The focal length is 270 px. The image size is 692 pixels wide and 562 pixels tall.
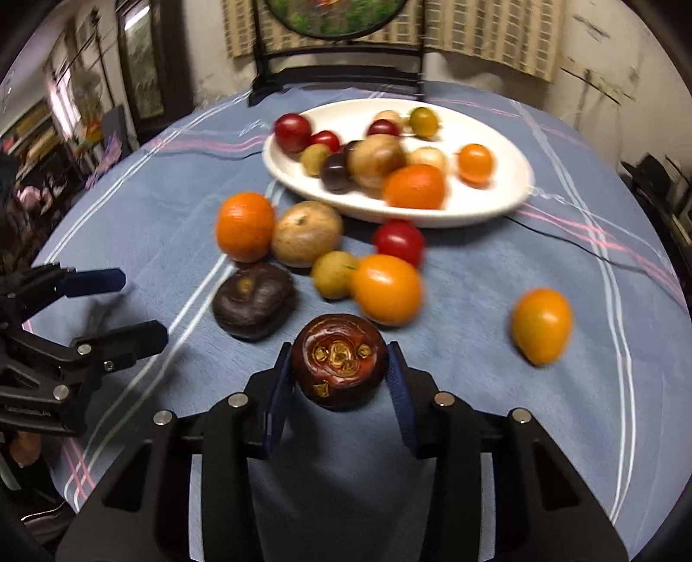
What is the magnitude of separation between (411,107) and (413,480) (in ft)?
1.238

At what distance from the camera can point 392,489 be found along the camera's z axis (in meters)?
0.089

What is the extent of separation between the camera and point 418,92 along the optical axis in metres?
0.378

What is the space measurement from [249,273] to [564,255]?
0.233 m

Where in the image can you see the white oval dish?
(510, 190)

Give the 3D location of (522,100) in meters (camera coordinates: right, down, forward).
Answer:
(0.736, -0.743, 0.705)

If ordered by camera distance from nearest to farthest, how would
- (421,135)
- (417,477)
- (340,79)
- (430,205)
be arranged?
(417,477), (430,205), (421,135), (340,79)

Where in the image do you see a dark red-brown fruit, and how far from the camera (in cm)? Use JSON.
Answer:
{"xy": [340, 361], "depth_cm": 10.4}

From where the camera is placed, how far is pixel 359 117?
292 mm

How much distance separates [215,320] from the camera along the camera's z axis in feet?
0.436

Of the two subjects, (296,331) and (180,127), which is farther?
(180,127)

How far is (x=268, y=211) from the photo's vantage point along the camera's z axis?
155mm

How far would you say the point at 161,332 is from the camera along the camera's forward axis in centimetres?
10.8

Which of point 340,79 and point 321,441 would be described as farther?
point 340,79

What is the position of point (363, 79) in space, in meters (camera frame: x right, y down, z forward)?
(0.042, -0.406, 0.417)

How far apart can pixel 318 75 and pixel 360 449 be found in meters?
0.604

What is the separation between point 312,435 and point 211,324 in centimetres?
8.8

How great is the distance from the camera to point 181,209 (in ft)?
0.719

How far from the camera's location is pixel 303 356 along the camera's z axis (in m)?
0.105
